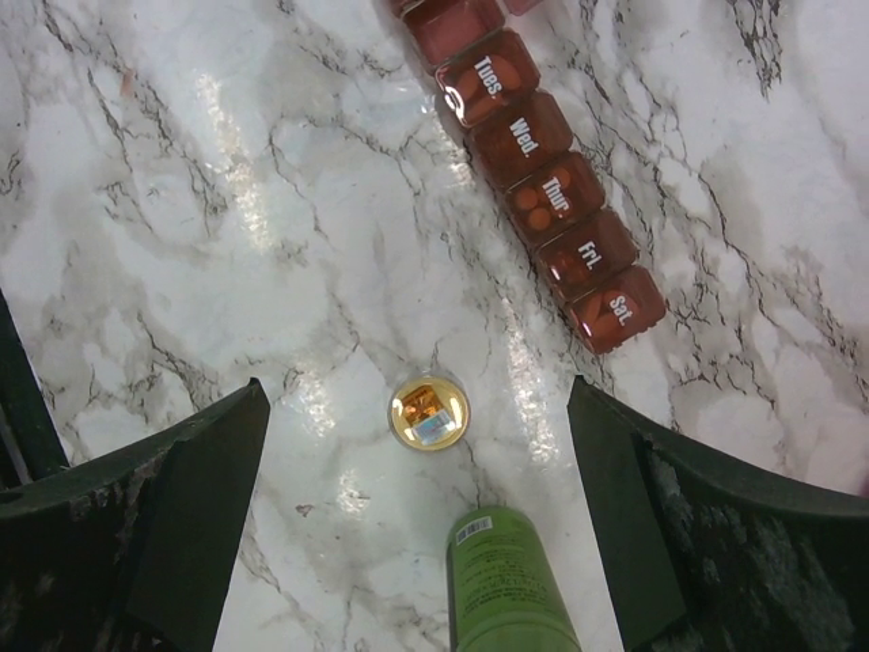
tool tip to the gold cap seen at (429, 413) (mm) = 104
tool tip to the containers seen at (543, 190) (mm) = 123
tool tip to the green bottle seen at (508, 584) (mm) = 106
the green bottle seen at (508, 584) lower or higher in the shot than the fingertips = lower
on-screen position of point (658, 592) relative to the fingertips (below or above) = below
